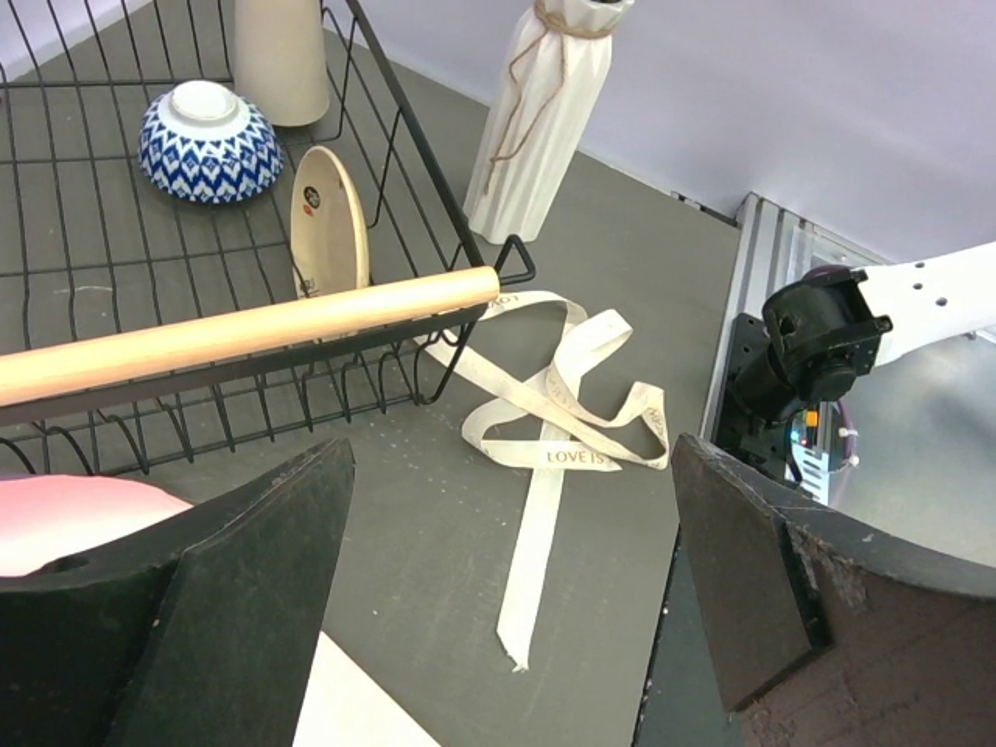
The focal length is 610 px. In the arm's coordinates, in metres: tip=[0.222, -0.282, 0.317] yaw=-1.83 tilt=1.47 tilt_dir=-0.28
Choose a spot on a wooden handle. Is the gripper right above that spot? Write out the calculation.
Wooden handle: pixel (47, 372)
Where the gripper would land: (404, 659)
Gap right in the image ≈ -0.161 m
Gap up in the image ≈ 0.060 m
Image right, in the arm's axes = (cos(yaw), sin(yaw)) = (cos(-1.83), sin(-1.83)) = (-0.256, -0.967)
Image up, in the arm's axes = (-sin(yaw), cos(yaw)) = (0.967, -0.256)
Move = gap right × image right + gap up × image up = -0.161 × (-0.256, -0.967) + 0.060 × (0.967, -0.256) = (0.099, 0.140) m
Goal = tip + move = (0.222, -0.282) + (0.099, 0.140) = (0.321, -0.142) m
Distance to move = √(0.099² + 0.140²) = 0.171 m
Lined up (within 0.02 m)? 0.171 ≥ 0.02, so no
